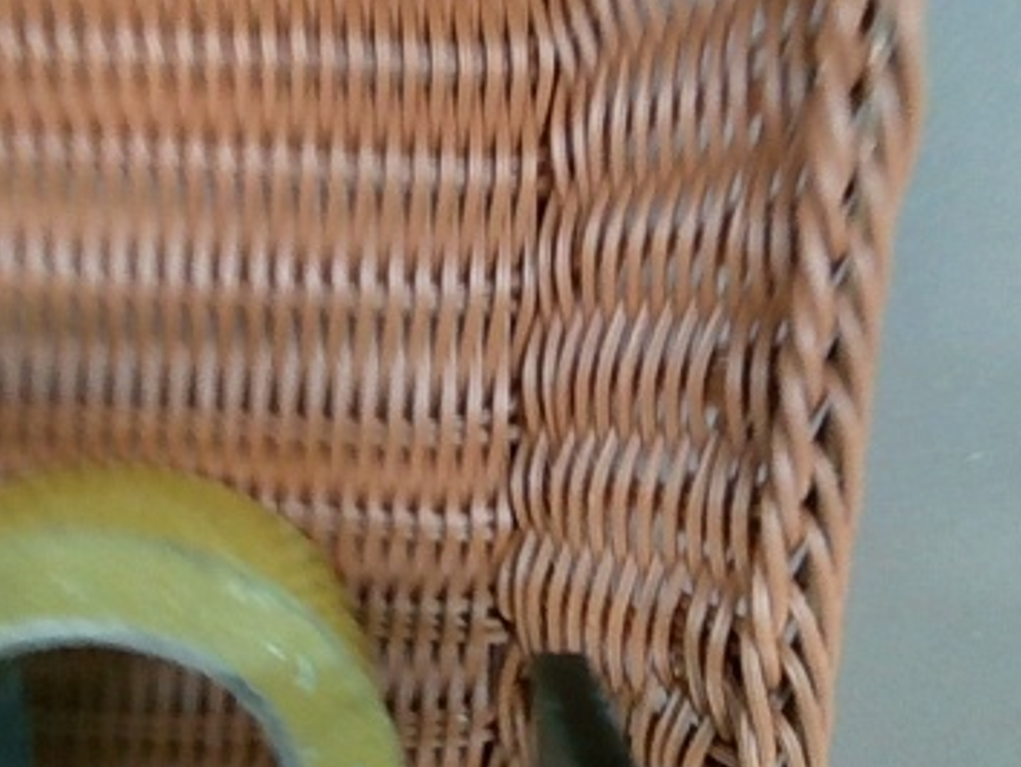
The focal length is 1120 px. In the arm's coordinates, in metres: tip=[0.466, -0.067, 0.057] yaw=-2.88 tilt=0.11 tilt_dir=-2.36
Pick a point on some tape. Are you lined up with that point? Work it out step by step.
Tape: at (165, 566)
Where the gripper would land: (276, 696)
Offset right in the picture ≈ -0.016 m
Offset up in the picture ≈ 0.023 m
Picture right, in the arm's axes = (cos(yaw), sin(yaw)) = (cos(-2.88), sin(-2.88)) = (-0.966, -0.259)
Picture up, in the arm's axes = (-sin(yaw), cos(yaw)) = (0.259, -0.966)
Move = offset right · picture right + offset up · picture up = -0.016 · (-0.966, -0.259) + 0.023 · (0.259, -0.966) = (0.021, -0.018) m
New position = tip + move = (0.466, -0.067) + (0.021, -0.018) = (0.487, -0.085) m
Distance to move = √(0.021² + (-0.018)²) = 0.028 m
Lined up (within 0.02 m)? 0.028 ≥ 0.02, so no
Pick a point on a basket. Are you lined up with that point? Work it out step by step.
Basket: at (301, 47)
Where the gripper would land: (276, 696)
Offset right in the picture ≈ 0.009 m
Offset up in the picture ≈ 0.102 m
Picture right, in the arm's axes = (cos(yaw), sin(yaw)) = (cos(-2.88), sin(-2.88)) = (-0.966, -0.259)
Picture up, in the arm's axes = (-sin(yaw), cos(yaw)) = (0.259, -0.966)
Move = offset right · picture right + offset up · picture up = 0.009 · (-0.966, -0.259) + 0.102 · (0.259, -0.966) = (0.018, -0.101) m
New position = tip + move = (0.466, -0.067) + (0.018, -0.101) = (0.484, -0.168) m
Distance to move = √(0.018² + (-0.101)²) = 0.103 m
Lined up (within 0.02 m)? 0.103 ≥ 0.02, so no
